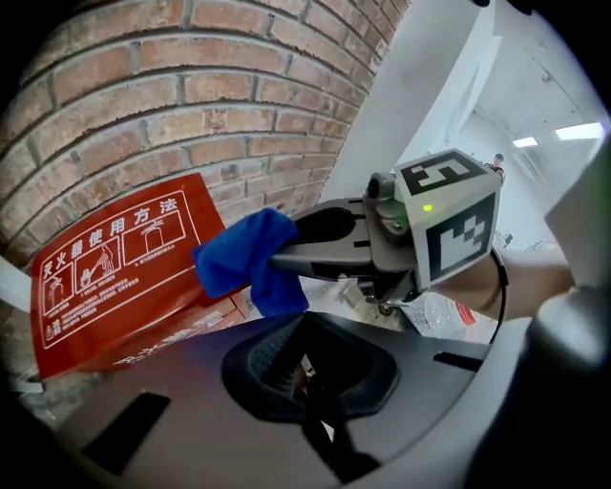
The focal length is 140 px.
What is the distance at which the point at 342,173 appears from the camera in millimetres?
530

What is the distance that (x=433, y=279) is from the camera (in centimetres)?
8.1

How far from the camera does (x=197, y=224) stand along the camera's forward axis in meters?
0.153

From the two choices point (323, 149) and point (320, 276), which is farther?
point (323, 149)

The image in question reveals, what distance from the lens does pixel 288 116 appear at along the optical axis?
0.262 m

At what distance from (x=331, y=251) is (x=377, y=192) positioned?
0.066 meters

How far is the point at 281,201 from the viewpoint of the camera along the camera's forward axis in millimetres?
508

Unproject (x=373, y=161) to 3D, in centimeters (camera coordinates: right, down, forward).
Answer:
(22.9, -27.8, 42.5)

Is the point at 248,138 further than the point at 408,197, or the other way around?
the point at 248,138

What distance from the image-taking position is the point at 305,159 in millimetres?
417

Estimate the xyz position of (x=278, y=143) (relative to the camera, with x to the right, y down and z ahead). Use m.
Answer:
(-0.068, -0.246, 0.309)

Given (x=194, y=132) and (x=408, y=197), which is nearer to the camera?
(x=408, y=197)

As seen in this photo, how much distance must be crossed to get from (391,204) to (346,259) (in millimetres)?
58

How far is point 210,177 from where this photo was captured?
26.0cm

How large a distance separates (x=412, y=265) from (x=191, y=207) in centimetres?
24.3

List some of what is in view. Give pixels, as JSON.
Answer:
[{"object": "box", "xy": [115, 267]}, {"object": "cloth", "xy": [250, 260]}]

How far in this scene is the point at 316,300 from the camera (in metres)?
0.703

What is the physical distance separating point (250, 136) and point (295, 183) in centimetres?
24.4
